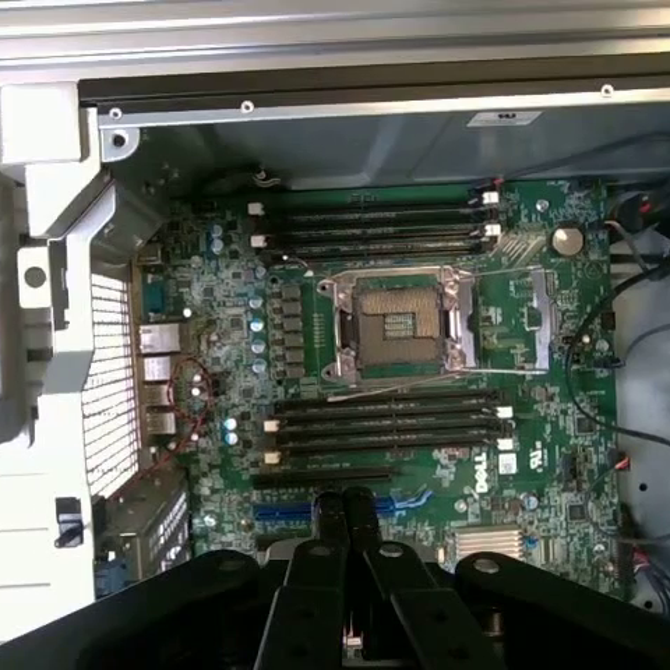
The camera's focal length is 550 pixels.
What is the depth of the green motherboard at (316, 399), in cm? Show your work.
Physical size ≈ 25.2 cm
Edges: (178, 405), (564, 389)
Apparent size = √((564 − 178)² + (405 − 389)²) = 386 px
Depth = focal length × physical size / apparent size = 550 × 25.2 / 386 = 35.9 cm
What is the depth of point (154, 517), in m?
0.280
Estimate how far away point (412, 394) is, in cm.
35.7
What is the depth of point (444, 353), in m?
0.355
